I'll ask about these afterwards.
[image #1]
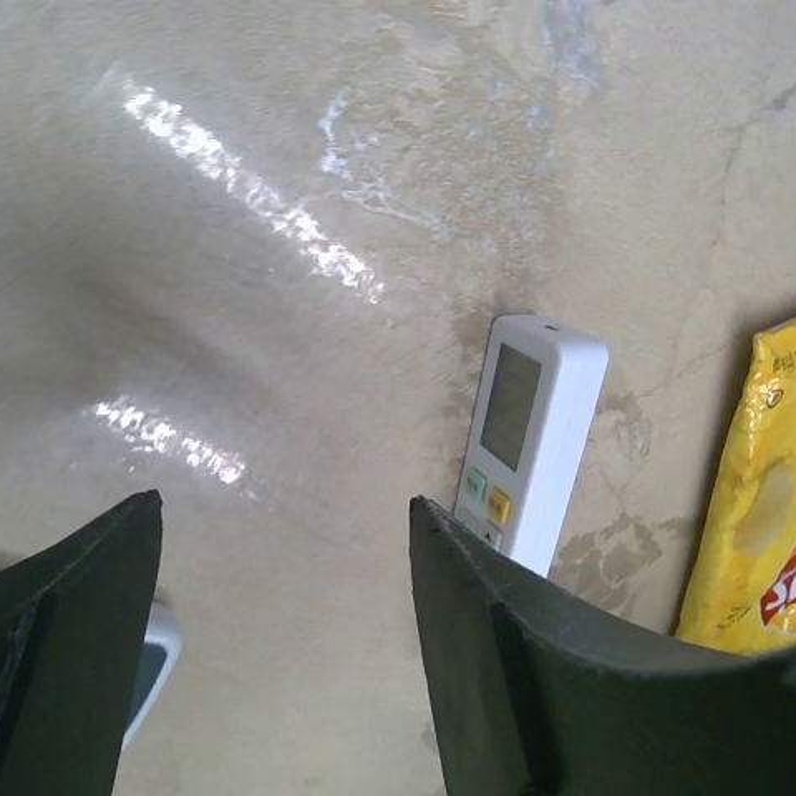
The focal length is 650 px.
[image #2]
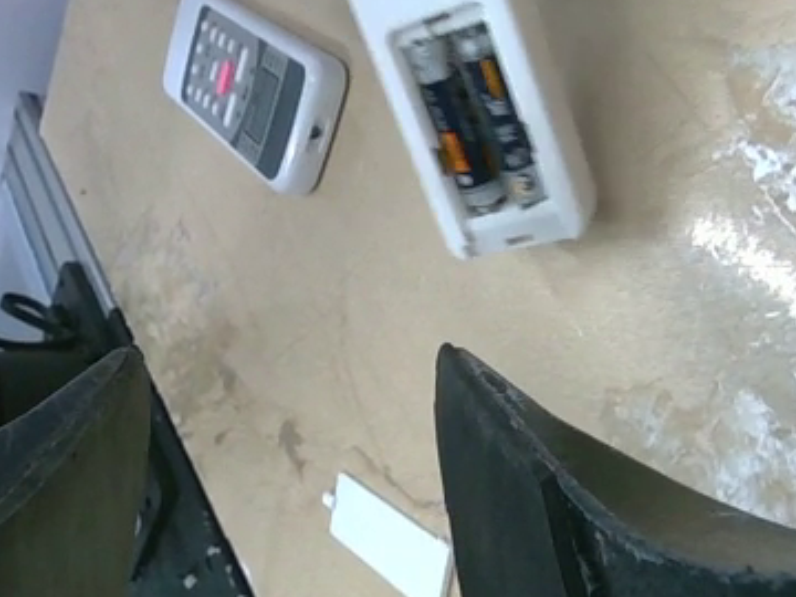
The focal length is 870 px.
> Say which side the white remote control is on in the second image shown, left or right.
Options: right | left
left
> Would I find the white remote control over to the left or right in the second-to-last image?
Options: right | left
right
